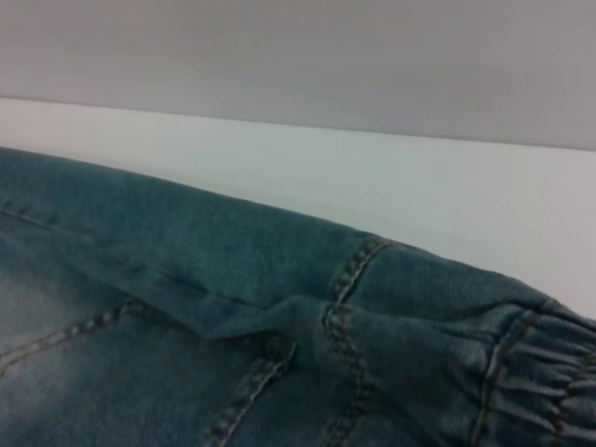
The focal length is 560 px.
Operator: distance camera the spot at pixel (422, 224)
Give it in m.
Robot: 0.294
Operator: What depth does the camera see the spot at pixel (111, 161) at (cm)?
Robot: 39.2
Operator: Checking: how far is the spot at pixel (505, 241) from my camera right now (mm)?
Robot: 276
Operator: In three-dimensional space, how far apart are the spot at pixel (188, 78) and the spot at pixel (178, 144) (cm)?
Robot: 4.7
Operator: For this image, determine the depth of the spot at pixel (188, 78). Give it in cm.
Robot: 36.2
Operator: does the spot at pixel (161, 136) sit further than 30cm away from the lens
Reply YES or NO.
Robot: YES
